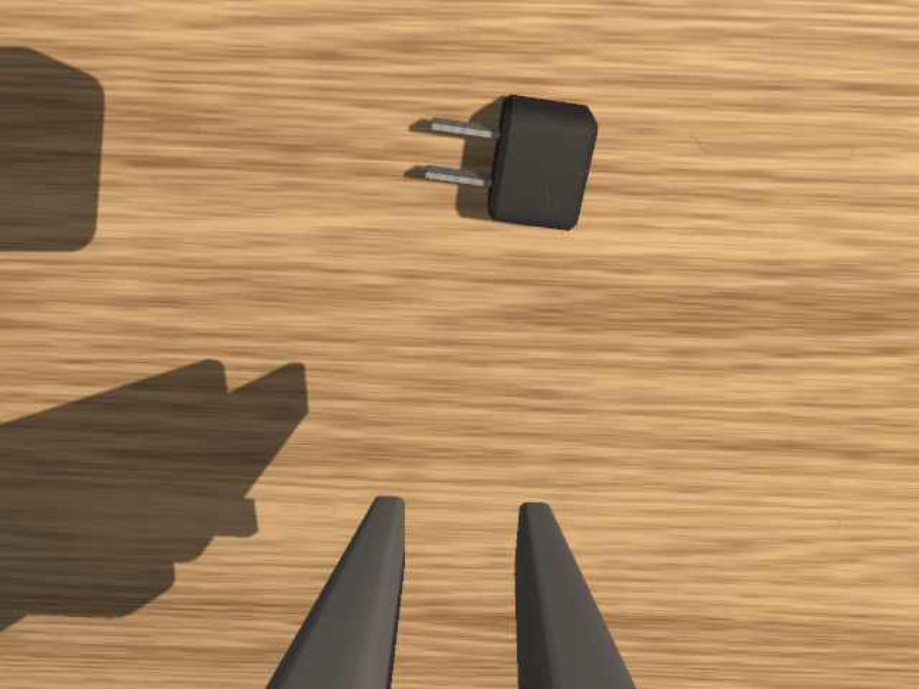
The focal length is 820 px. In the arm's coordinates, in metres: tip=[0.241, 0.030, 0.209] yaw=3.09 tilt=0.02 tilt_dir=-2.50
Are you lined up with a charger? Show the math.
Charger: pixel (532, 161)
Spot straight below the gripper: (467, 257)
Error right in the picture ~ 0.015 m
Error up in the picture ~ 0.035 m
Picture right, in the arm's axes = (cos(yaw), sin(yaw)) = (cos(3.09), sin(3.09)) = (-0.999, 0.052)
Picture up, in the arm's axes = (-sin(yaw), cos(yaw)) = (-0.052, -0.999)
Move = error right * picture right + error up * picture up = 0.015 * (-0.999, 0.052) + 0.035 * (-0.052, -0.999) = (-0.017, -0.034) m
Goal = tip + move = (0.241, 0.030) + (-0.017, -0.034) = (0.224, -0.004) m
Distance to move = sqrt((-0.017)**2 + (-0.034)**2) = 0.038 m
Lined up (within 0.02 m)? 0.038 >= 0.02, so no
